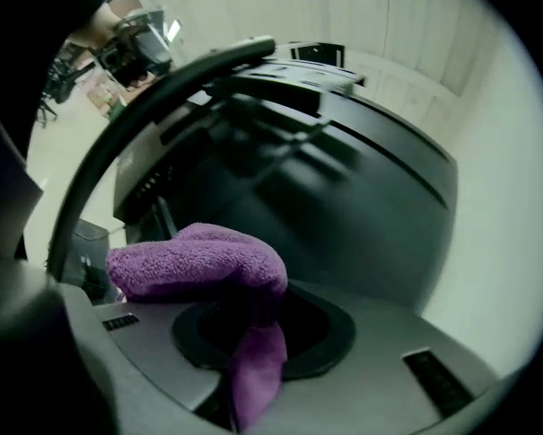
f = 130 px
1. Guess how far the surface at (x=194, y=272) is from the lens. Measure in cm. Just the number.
6.6
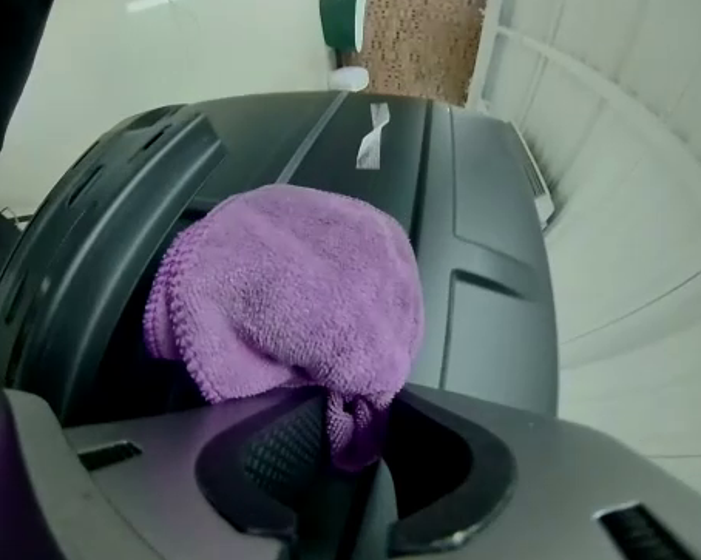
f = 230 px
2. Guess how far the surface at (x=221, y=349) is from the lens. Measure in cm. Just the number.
8.6
